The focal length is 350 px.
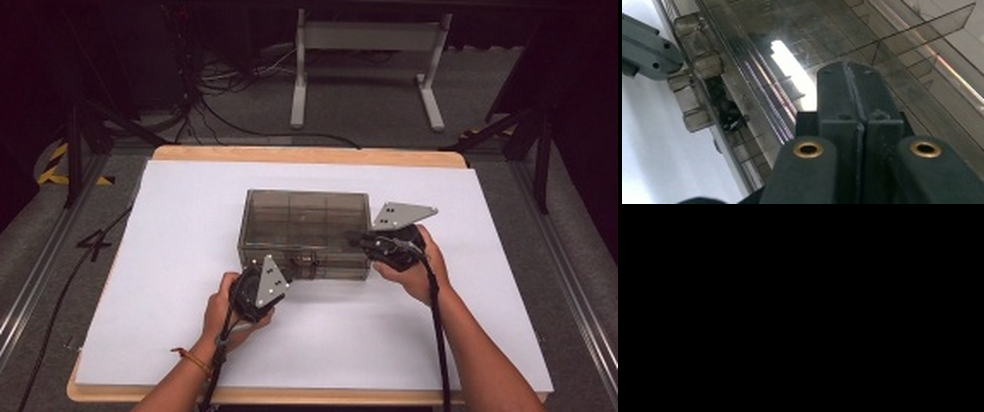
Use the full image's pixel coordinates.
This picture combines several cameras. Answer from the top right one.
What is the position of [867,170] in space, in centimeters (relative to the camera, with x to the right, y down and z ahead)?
(1.4, 1.5, 7.9)

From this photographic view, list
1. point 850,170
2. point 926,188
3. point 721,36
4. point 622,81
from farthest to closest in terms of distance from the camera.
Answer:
point 622,81, point 721,36, point 850,170, point 926,188

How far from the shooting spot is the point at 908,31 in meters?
0.16

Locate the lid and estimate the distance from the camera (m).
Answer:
(893, 10), 0.214 m

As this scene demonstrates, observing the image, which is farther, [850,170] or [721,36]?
[721,36]

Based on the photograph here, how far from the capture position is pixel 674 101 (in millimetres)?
235

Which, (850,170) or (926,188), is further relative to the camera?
(850,170)

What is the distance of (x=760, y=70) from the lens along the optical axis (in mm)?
113

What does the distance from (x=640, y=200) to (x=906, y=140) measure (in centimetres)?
17.2

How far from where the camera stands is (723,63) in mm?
132

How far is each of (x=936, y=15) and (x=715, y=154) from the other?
15.5cm

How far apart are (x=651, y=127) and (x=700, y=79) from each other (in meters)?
0.09

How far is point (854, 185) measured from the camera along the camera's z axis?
0.08m

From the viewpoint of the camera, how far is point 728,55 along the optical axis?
118 millimetres

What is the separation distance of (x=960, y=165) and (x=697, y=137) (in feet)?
0.60

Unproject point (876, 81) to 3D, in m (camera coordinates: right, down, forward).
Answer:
(0.020, -0.006, 0.094)

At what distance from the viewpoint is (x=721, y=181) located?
0.21 metres

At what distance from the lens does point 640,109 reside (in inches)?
9.07
